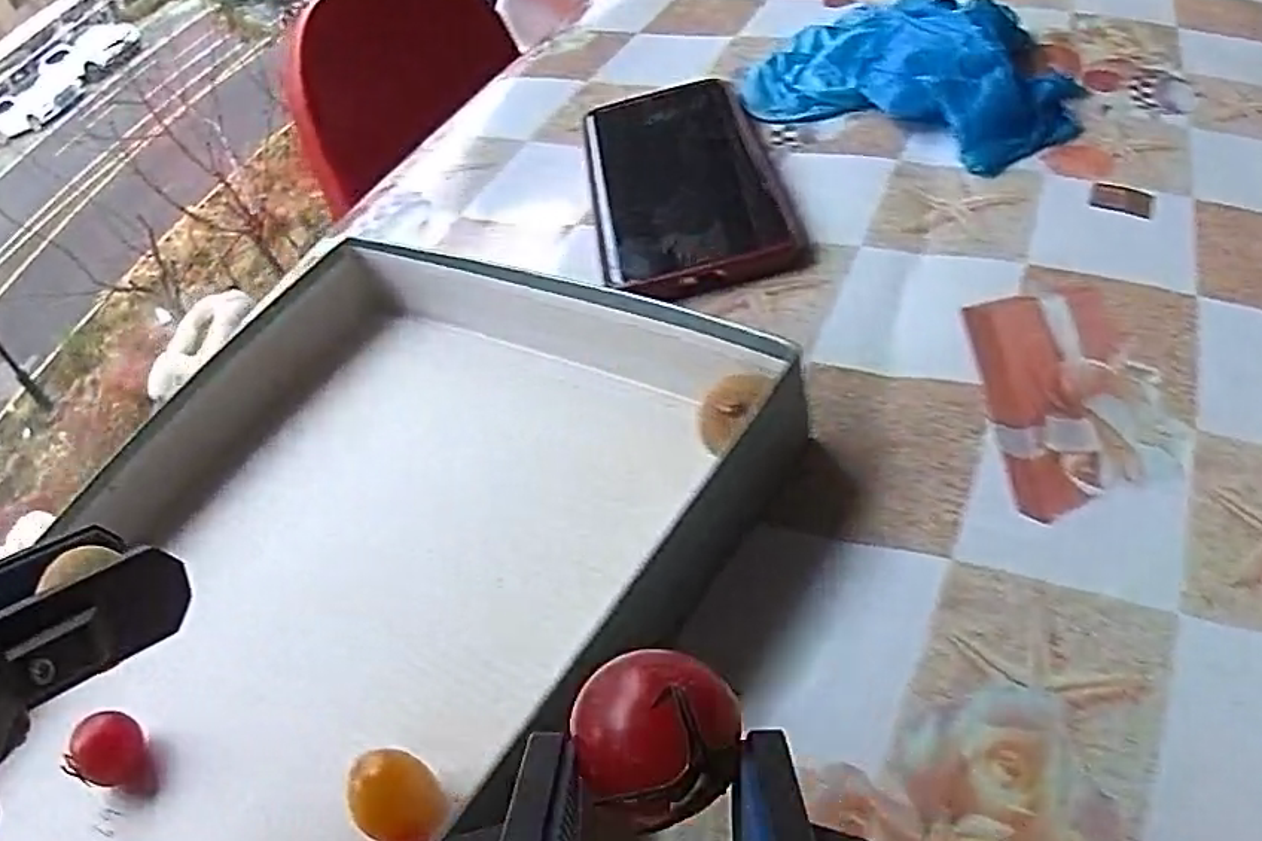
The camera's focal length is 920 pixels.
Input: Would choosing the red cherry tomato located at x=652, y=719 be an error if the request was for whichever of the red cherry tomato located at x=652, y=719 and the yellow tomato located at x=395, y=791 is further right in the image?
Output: No
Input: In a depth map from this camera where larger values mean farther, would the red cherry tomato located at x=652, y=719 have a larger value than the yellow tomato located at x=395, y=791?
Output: No
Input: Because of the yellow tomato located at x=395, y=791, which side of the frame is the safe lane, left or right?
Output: Right
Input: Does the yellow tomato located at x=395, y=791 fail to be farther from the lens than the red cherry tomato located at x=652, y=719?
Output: No
